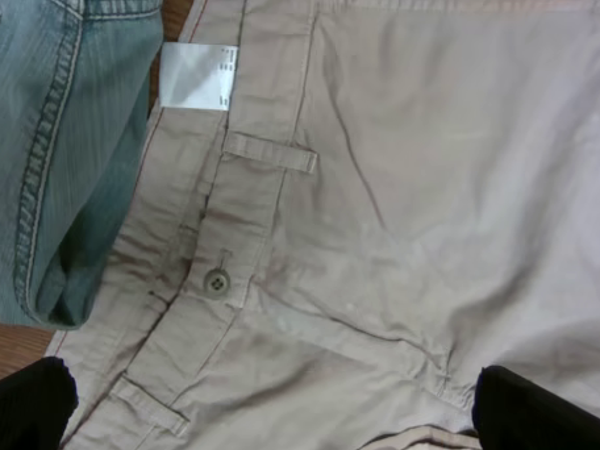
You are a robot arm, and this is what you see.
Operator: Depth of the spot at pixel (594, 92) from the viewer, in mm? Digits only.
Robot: 285
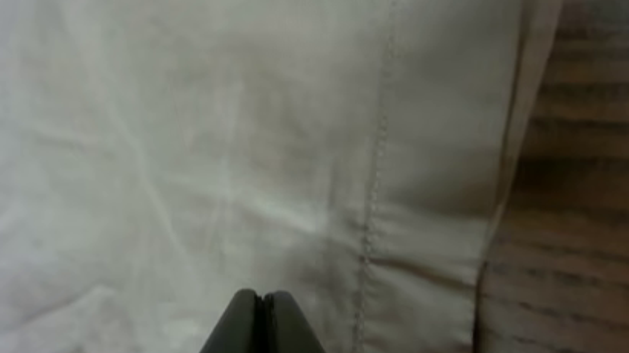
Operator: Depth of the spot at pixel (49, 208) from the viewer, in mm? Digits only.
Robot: 173
